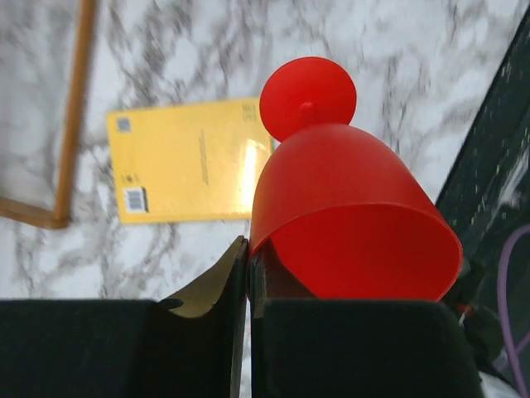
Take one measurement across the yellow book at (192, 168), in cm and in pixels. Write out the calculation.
Real size: about 15.0 cm
Edges: (186, 105), (198, 220)
Size in the image = sqrt((198 - 186)^2 + (220 - 105)^2) = 116 px
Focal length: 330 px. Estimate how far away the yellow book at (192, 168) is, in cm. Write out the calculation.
Distance = focal length * real size / size in the image = 330 * 15.0 / 116 = 42.7 cm
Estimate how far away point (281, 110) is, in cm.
25.0
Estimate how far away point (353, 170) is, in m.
0.126
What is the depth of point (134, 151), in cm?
43.6
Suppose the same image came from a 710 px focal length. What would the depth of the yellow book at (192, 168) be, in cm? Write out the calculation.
Distance = focal length * real size / size in the image = 710 * 15.0 / 116 = 91.8 cm
